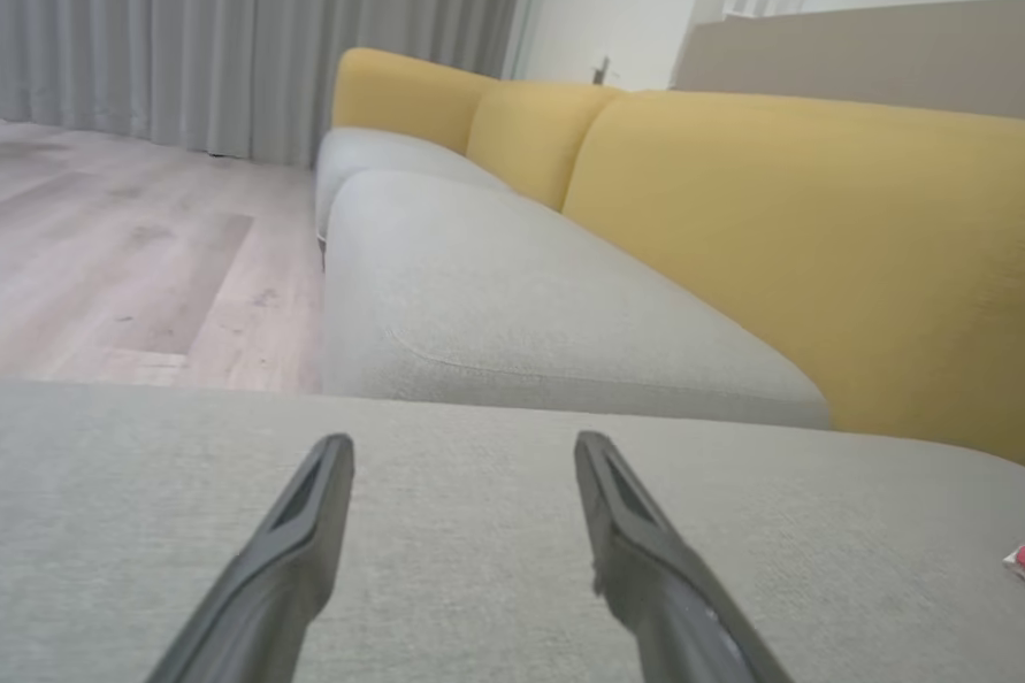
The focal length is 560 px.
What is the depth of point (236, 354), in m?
1.116
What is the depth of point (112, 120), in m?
2.916
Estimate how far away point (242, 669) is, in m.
0.063
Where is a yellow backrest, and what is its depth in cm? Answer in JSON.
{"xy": [938, 246], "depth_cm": 60.4}
